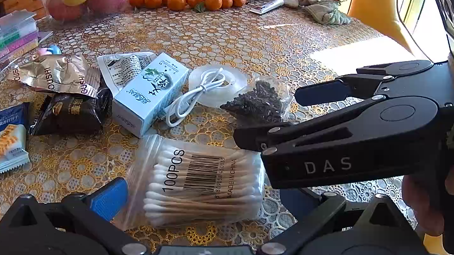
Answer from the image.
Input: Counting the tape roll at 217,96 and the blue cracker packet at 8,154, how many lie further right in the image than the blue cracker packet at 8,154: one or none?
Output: one
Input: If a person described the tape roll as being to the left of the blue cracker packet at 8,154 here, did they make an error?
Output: yes
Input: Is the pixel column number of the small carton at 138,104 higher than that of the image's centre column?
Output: no
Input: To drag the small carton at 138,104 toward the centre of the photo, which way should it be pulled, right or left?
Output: right
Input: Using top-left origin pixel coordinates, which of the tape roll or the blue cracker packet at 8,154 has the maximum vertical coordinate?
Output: the blue cracker packet
